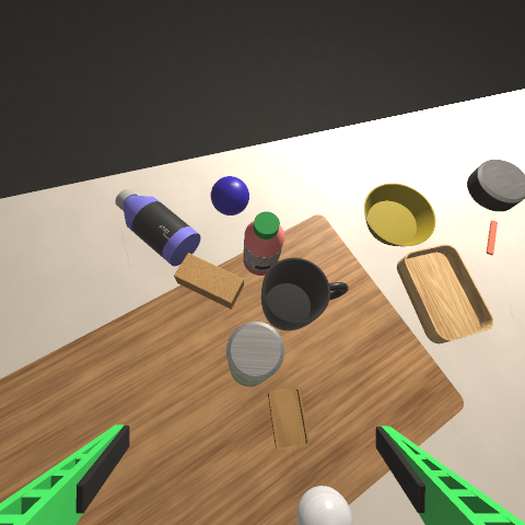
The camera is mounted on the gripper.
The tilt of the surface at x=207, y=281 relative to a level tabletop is 0°.
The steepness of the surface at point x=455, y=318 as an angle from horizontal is 0°.
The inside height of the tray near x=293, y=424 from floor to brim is 1 centimetre.
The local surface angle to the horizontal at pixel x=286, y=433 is 0°.
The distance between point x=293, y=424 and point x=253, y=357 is 16 centimetres.
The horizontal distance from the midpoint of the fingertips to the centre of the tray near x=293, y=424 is 5 centimetres.
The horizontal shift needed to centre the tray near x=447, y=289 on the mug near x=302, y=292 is 22 centimetres.
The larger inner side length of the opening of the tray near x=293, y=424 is 6 centimetres.
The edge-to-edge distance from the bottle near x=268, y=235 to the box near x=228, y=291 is 2 centimetres.
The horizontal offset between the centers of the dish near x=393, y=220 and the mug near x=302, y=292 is 22 centimetres.
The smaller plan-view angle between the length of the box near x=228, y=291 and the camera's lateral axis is 25°.
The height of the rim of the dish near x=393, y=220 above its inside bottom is 3 centimetres.
